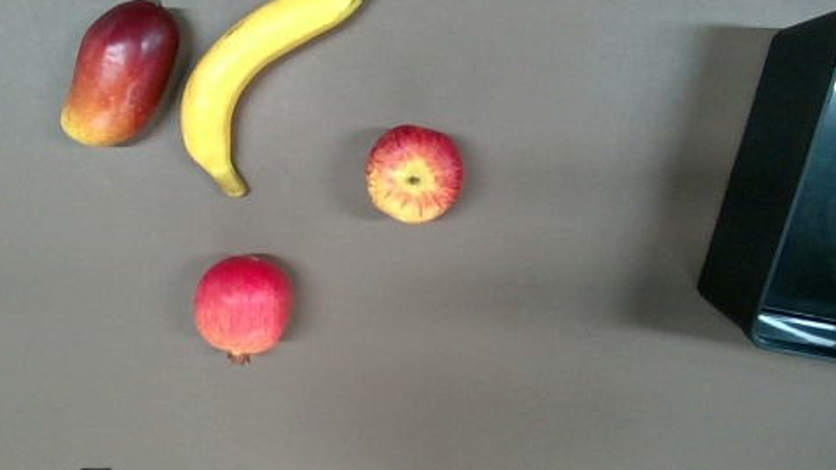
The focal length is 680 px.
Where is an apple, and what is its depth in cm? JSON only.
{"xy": [414, 170], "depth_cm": 49.3}
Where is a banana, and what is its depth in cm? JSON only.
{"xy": [248, 72], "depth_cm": 51.1}
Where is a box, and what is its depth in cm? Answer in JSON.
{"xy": [822, 173], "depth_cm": 54.7}
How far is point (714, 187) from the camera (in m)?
0.55
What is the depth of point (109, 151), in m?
0.56
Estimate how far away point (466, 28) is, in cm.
53.1
